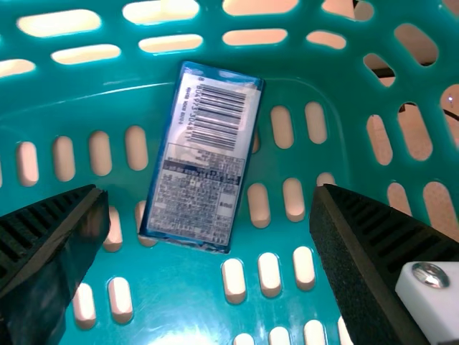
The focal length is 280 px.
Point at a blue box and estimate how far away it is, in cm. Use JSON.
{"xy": [205, 154], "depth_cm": 11.8}
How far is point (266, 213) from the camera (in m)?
0.14
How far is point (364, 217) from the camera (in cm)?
9.4
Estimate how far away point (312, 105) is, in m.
0.14
